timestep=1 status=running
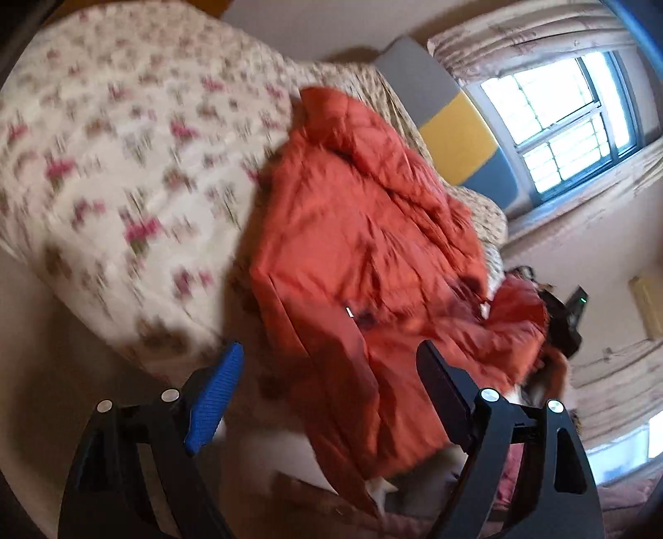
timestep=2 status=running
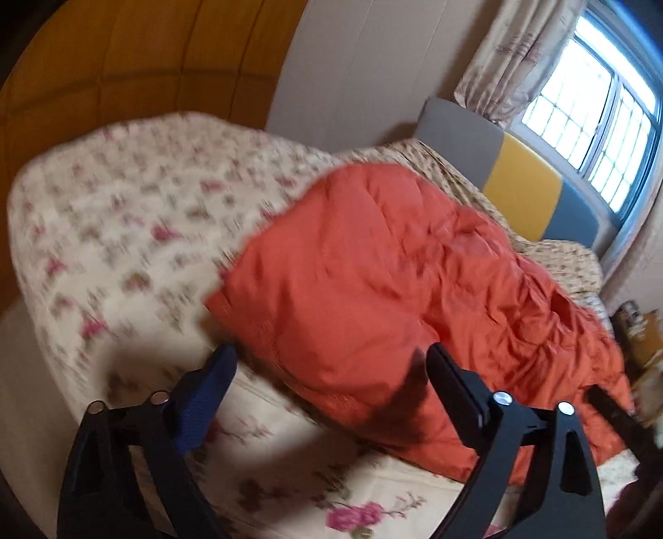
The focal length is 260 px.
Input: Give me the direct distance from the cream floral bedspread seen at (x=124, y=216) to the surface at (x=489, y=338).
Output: 349 millimetres
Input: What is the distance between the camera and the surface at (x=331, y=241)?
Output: 127 millimetres
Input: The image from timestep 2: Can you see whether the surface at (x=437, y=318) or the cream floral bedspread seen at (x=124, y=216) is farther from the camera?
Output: the cream floral bedspread seen at (x=124, y=216)
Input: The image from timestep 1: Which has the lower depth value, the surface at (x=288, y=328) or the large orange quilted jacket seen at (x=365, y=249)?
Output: the surface at (x=288, y=328)
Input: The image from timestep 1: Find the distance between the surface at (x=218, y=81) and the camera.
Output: 231 millimetres
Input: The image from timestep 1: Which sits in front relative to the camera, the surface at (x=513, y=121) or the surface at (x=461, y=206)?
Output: the surface at (x=461, y=206)
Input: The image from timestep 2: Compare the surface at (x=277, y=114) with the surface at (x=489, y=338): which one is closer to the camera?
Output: the surface at (x=489, y=338)
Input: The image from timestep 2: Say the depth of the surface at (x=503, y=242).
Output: 207 millimetres
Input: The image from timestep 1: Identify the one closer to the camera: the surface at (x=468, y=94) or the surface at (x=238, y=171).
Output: the surface at (x=238, y=171)
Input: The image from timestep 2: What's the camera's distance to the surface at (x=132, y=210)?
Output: 214 millimetres
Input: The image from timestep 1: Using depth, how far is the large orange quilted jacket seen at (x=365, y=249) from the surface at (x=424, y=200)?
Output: 186 millimetres
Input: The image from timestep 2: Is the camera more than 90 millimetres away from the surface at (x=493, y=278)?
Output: yes
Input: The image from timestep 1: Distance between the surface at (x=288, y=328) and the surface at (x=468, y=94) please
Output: 1656 millimetres
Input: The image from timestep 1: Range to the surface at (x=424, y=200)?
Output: 348 millimetres
